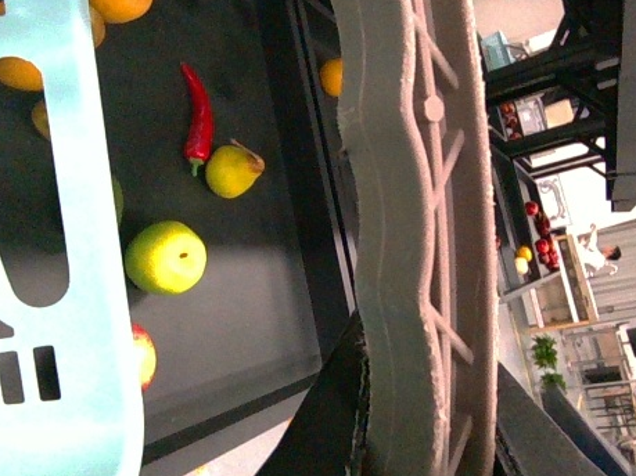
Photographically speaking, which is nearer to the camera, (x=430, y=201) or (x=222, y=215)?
(x=430, y=201)

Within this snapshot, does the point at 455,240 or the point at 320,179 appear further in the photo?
the point at 320,179

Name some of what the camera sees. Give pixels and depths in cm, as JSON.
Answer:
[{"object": "basket handle", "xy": [15, 418], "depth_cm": 24.9}]

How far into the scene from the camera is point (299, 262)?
91.6cm

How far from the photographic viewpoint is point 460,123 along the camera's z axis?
0.233 ft

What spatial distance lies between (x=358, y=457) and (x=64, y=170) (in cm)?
21.2

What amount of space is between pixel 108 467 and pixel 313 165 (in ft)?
2.40

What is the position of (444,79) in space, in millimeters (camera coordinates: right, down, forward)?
(17, -21, 71)

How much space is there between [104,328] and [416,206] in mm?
203

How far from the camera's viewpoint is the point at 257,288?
31.42 inches

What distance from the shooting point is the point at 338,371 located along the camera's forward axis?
78 mm

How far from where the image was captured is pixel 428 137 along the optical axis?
69 millimetres

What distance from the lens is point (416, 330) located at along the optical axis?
0.07 metres

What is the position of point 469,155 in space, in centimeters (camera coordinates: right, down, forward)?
(2.0, -1.1, 7.1)

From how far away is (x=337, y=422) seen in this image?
0.225 ft

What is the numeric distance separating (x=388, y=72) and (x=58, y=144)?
0.687ft

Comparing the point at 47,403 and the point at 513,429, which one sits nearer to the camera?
the point at 513,429

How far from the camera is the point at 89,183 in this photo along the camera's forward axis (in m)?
0.23
